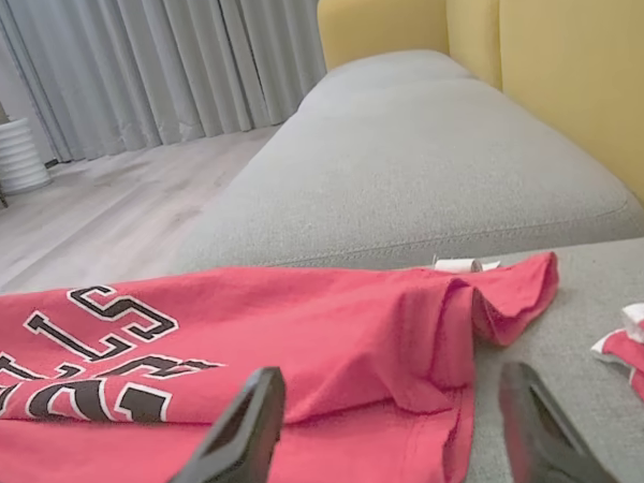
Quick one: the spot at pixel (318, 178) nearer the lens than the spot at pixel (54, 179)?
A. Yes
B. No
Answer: A
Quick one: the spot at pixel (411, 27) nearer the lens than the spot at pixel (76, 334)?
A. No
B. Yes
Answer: A
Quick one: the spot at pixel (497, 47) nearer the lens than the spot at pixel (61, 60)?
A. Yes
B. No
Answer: A
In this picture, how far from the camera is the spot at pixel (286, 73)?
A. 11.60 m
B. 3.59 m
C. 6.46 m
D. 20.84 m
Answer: B
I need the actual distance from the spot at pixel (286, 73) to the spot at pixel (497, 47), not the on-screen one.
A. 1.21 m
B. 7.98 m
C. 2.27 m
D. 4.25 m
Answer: C
